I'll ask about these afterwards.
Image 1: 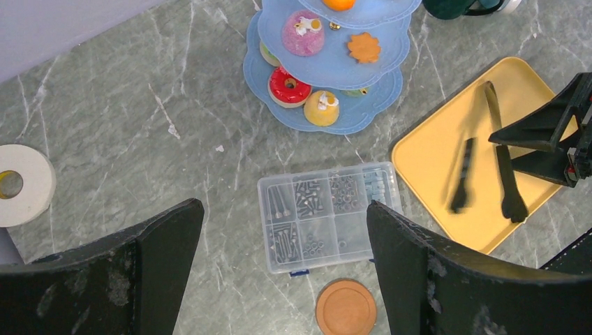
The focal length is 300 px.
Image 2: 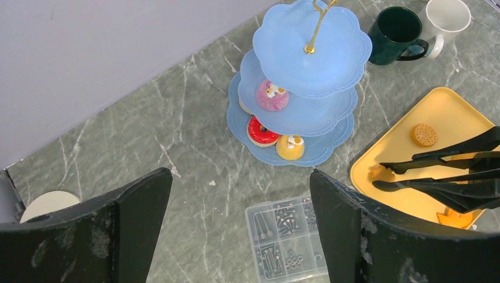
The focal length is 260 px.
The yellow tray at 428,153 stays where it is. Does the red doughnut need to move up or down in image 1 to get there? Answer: down
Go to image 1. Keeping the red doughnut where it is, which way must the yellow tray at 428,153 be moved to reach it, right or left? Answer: left
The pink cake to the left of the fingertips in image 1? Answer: no
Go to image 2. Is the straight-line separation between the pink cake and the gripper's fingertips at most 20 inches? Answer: yes
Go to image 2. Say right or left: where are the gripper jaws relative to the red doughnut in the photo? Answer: left
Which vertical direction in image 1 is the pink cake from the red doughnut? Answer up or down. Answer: up
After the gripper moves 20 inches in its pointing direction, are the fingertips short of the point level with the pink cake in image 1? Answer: no
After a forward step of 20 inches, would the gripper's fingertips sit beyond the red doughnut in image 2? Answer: yes
